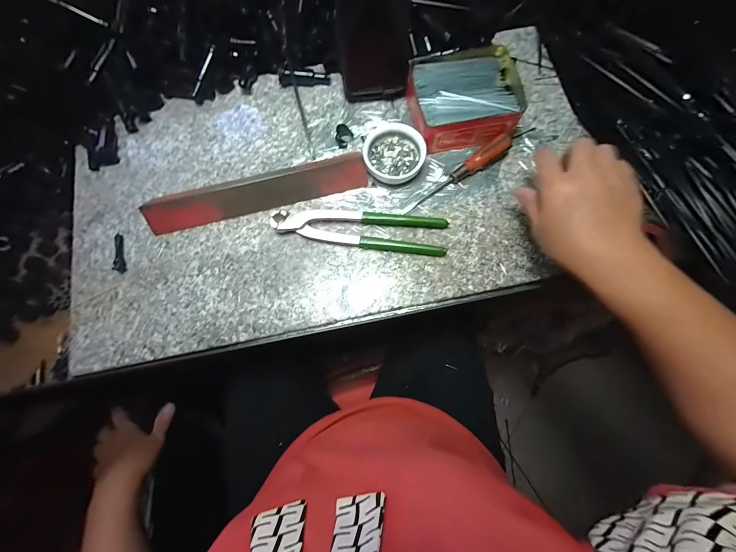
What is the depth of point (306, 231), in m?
0.36
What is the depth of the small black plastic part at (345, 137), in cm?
38.8
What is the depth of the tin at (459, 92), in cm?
39.0
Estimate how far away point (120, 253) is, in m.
0.36
